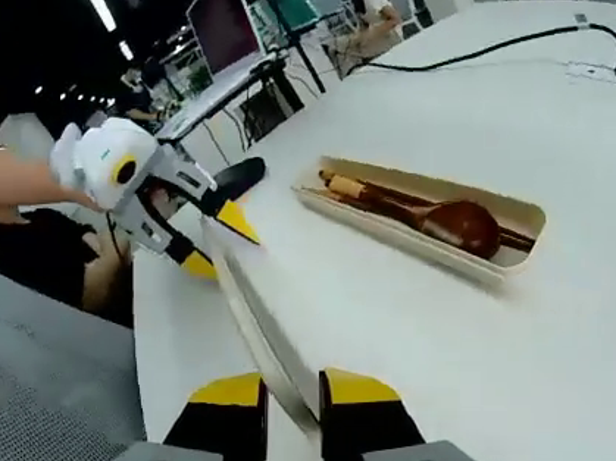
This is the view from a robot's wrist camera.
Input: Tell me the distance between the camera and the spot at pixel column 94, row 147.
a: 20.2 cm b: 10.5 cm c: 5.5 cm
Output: a: 20.2 cm
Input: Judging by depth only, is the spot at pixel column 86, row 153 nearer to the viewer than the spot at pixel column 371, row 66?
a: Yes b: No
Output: a: Yes
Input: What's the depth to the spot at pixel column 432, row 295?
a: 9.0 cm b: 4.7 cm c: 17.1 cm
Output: c: 17.1 cm
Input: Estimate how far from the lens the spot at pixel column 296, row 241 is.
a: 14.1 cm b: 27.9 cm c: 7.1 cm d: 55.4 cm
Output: b: 27.9 cm
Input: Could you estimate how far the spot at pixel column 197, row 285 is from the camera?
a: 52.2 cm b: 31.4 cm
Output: b: 31.4 cm
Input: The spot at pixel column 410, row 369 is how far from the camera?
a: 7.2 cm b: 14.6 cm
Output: b: 14.6 cm
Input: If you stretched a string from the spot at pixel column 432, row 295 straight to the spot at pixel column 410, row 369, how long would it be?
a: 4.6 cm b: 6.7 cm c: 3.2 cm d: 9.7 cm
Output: a: 4.6 cm
